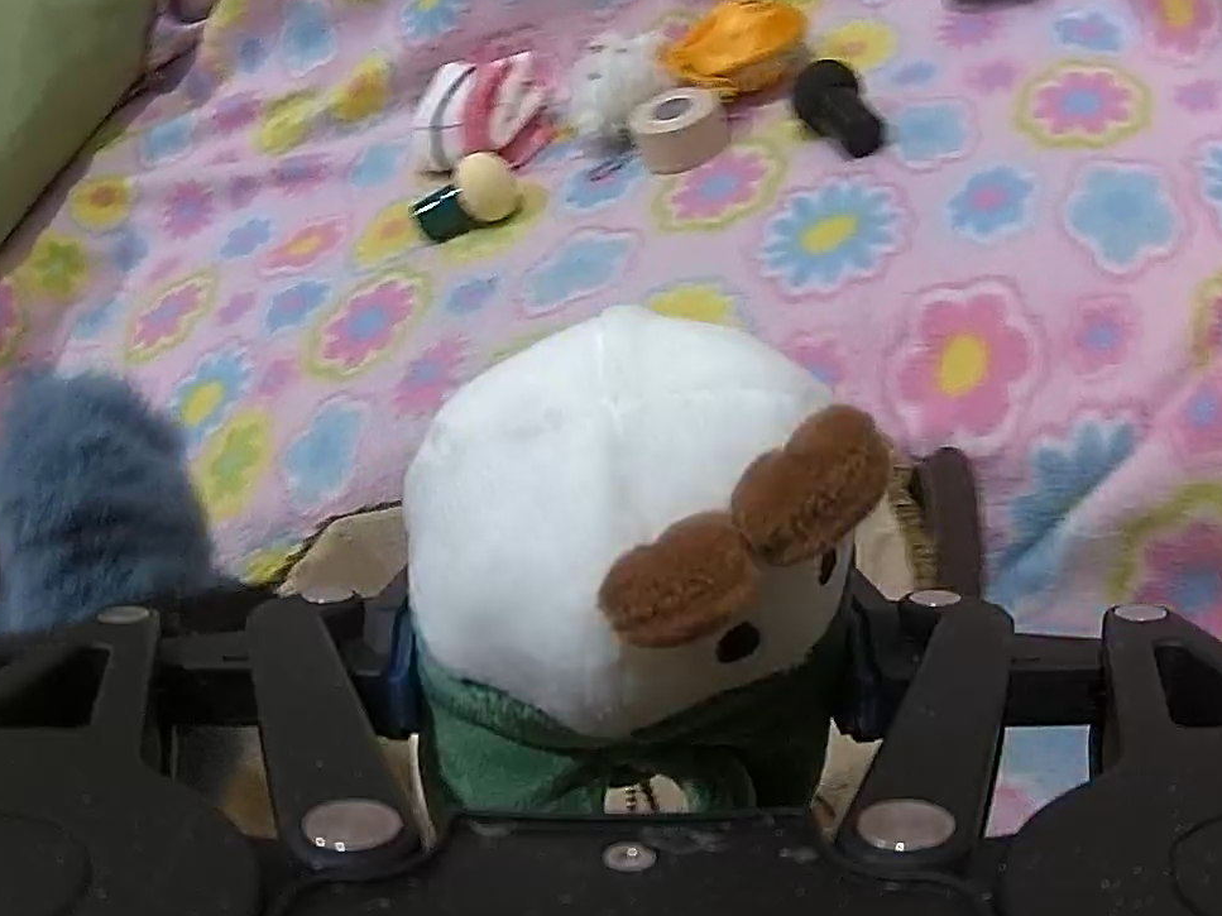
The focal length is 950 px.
Operator: between the tape roll at pixel <676, 128> and the plush toy at pixel <635, 509> which is further from camera
Robot: the tape roll
Operator: Find the true width of the tape roll at pixel <676, 128>. A rough figure will do. Say it as you would aloud.
Robot: forty-eight millimetres
Operator: Need depth of the blanket at pixel <1196, 236> from the camera. A rough figure will do. Say it as you would aloud.
Robot: three hundred eleven millimetres
